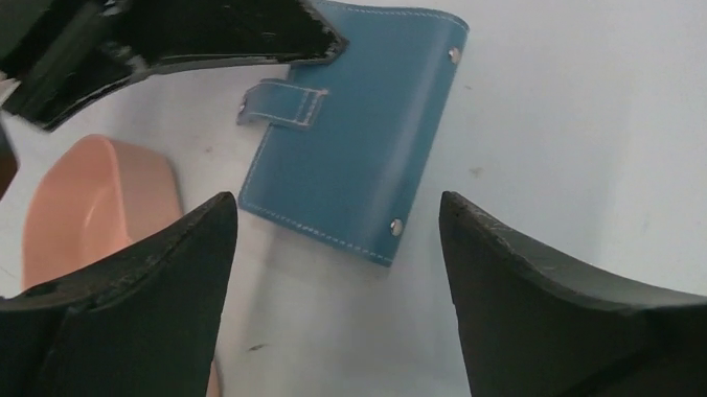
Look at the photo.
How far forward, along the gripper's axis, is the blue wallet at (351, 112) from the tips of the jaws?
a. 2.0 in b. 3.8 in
a
